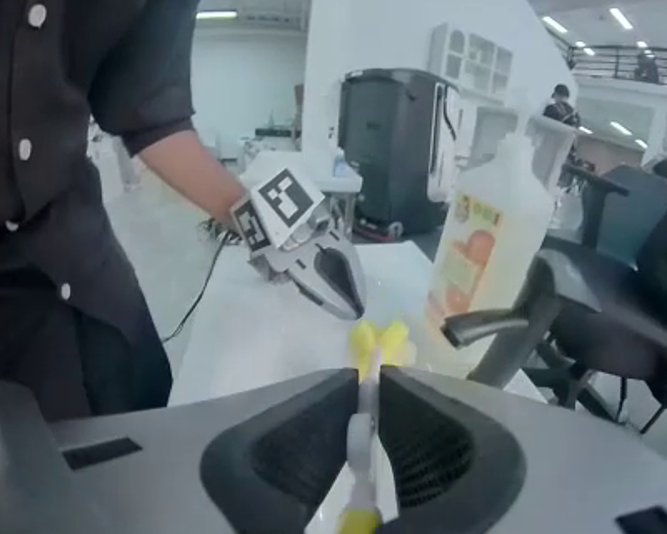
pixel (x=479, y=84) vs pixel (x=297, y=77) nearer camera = pixel (x=479, y=84)
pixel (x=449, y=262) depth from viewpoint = 0.9 ft
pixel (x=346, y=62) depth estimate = 4.6 ft
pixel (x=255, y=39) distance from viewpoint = 11.5 ft
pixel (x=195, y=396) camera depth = 0.9 ft
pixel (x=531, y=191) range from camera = 0.6 ft
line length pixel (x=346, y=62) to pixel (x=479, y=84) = 6.0 ft
